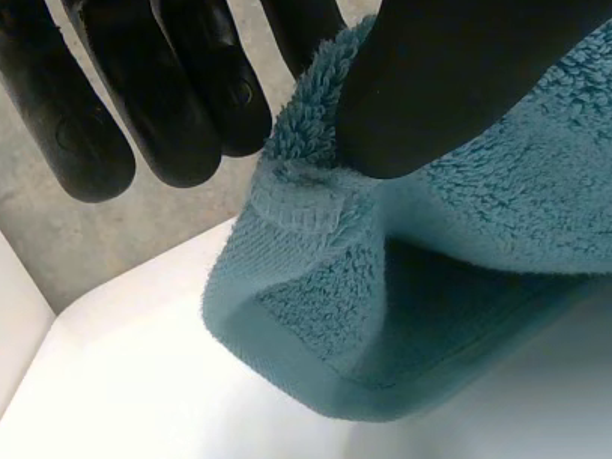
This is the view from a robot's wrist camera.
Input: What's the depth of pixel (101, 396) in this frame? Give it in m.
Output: 0.400m.
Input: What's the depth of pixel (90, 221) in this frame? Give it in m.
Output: 0.634m.
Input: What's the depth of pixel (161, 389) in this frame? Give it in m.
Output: 0.369m.
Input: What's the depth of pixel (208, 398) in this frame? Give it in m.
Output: 0.333m.
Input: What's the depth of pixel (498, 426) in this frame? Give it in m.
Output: 0.226m.
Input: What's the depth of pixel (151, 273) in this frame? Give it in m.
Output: 0.606m.
